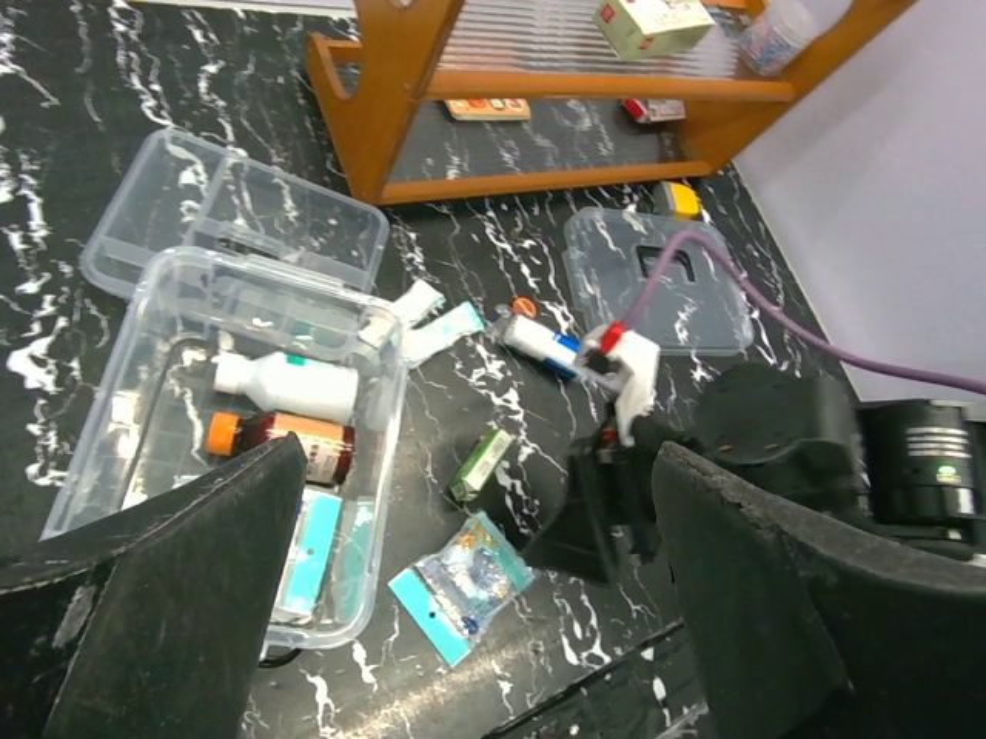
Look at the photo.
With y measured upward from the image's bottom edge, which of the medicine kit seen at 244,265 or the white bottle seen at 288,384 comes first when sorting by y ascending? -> the white bottle
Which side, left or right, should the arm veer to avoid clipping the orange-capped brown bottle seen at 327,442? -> right
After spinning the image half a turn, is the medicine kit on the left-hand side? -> no
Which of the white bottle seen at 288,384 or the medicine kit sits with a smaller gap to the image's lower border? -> the white bottle
